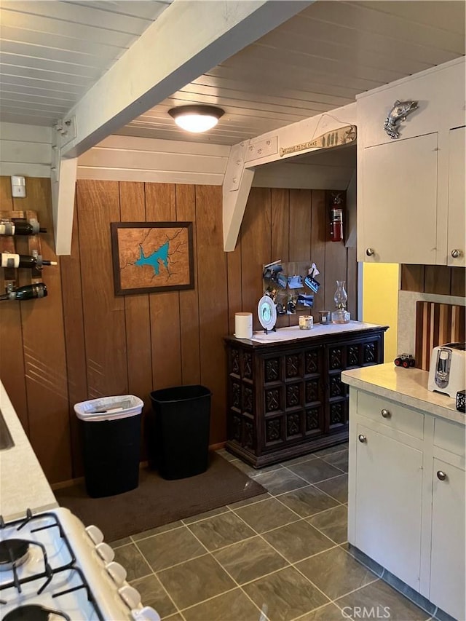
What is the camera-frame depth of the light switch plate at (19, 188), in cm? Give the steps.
Edges: (17, 175), (19, 198)
True size across the line of sight ≈ 13.2 cm
Size in pixels = √((19 − 17)² + (198 − 175)²) = 23 px
Focal length ≈ 500 px
Depth = focal length × true size ÷ size in pixels = 500 × 13.2 ÷ 23 = 287.0 cm
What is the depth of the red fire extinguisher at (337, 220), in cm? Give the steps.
Edges: (336, 192), (336, 241)
True size across the line of sight ≈ 40.7 cm
Size in pixels = 241 − 192 = 49 px
Depth = focal length × true size ÷ size in pixels = 500 × 40.7 ÷ 49 = 415.3 cm
